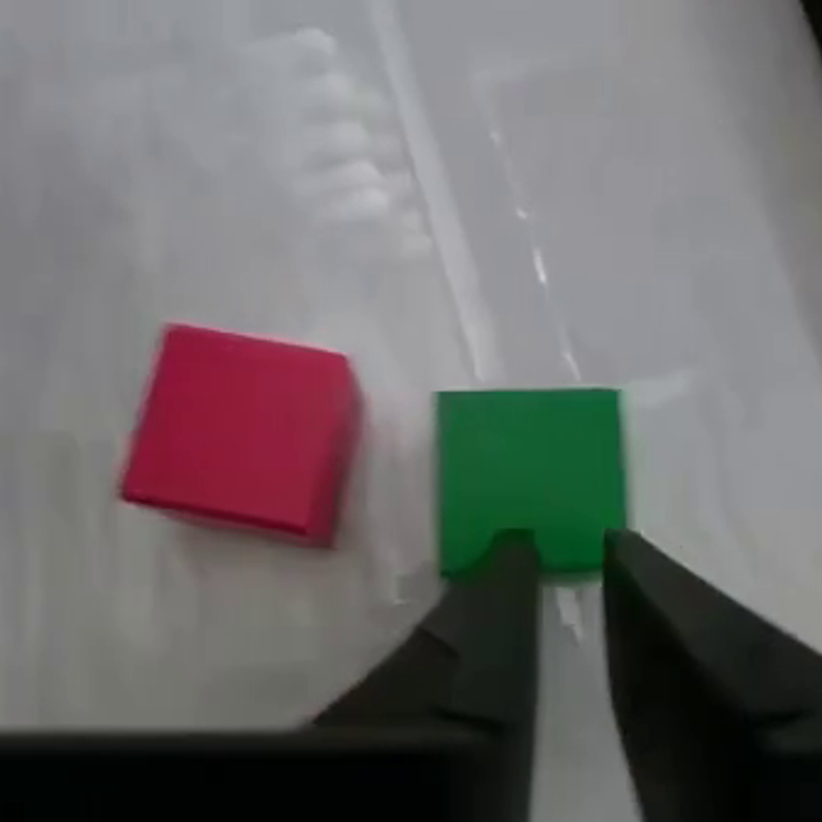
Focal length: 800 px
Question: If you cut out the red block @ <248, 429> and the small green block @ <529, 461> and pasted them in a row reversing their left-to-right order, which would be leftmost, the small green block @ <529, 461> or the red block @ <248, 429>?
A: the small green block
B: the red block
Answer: A: the small green block

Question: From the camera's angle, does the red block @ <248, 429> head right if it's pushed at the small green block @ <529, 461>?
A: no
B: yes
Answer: B: yes

